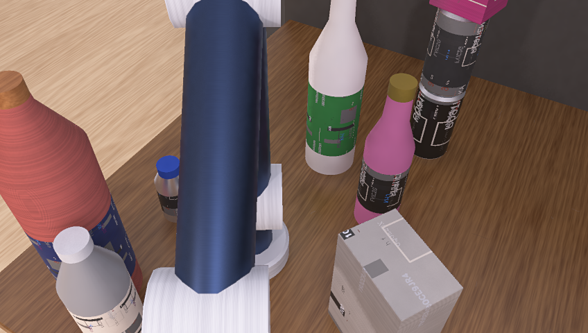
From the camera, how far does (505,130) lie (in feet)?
2.685

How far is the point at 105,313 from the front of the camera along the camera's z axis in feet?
1.510

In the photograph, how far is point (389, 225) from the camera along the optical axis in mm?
478

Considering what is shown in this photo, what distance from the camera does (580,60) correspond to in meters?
0.809

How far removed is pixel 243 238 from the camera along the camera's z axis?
13.58 inches

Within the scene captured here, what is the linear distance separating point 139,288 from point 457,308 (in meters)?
0.390

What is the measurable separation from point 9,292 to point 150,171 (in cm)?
24.4

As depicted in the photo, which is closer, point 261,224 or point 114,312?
point 114,312

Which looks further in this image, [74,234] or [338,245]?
[338,245]

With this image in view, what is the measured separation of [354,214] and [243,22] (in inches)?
15.64

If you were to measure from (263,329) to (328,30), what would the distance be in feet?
1.290

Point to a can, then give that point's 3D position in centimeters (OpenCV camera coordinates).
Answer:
[433,122], at (20.4, -6.4, 71.1)

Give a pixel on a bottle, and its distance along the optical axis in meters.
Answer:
(387, 152), 0.568 meters

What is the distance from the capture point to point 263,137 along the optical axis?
0.476 m

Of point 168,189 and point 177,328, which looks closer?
point 177,328

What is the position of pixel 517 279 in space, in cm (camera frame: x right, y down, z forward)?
(28.5, 14.5, 62.2)

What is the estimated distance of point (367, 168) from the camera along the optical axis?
60.1 centimetres

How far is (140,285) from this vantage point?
604 millimetres

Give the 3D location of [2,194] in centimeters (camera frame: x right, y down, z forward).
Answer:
(-25.6, 2.5, 42.8)
